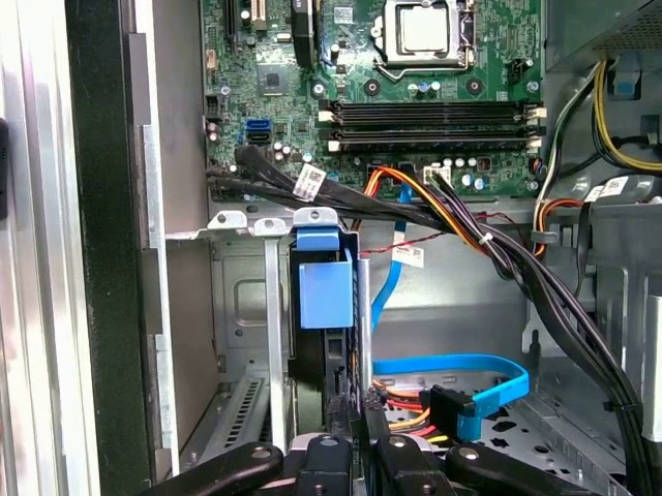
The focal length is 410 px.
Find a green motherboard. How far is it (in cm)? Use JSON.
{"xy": [256, 80], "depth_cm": 29.0}
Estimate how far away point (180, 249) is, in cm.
24.1
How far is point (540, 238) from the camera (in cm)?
28.0
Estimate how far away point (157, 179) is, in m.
0.147
